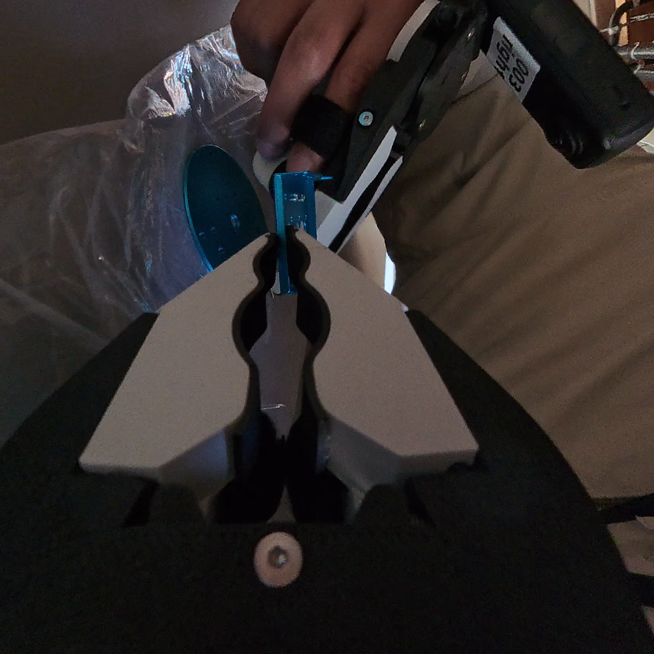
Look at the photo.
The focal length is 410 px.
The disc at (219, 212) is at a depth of 19.2 centimeters.
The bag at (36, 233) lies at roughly 8.7 centimeters from the camera.
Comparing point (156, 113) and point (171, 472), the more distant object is point (156, 113).
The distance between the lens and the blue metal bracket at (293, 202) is 14.3 centimeters.
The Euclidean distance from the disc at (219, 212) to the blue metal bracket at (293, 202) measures 6.5 centimeters.
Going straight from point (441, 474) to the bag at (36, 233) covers 9.7 centimeters.
